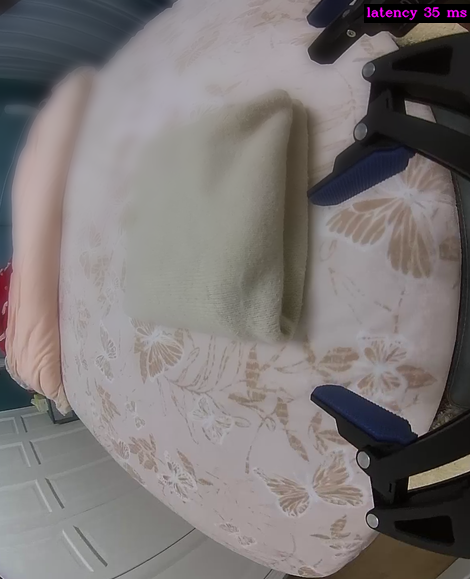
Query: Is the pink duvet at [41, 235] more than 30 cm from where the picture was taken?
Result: yep
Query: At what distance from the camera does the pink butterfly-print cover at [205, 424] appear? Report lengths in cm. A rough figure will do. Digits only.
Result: 30
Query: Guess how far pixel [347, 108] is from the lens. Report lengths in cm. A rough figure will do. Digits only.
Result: 19
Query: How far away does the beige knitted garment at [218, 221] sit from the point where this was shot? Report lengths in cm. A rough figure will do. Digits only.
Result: 20
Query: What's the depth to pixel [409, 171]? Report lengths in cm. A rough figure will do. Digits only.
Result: 16
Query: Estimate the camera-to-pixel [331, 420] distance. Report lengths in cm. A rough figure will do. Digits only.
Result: 20
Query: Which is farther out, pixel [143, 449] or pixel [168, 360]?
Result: pixel [143, 449]
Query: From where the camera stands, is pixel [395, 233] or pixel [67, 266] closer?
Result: pixel [395, 233]
